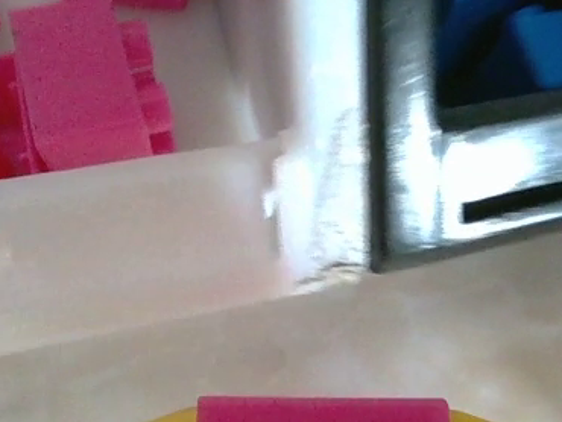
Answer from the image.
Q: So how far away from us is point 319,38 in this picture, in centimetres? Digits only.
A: 8
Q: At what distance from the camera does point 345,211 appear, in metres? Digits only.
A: 0.10
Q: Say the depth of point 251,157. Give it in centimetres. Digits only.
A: 9
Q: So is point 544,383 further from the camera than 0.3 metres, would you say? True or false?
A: False.
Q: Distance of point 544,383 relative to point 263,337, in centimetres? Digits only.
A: 6
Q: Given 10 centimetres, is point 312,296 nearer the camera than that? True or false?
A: False.
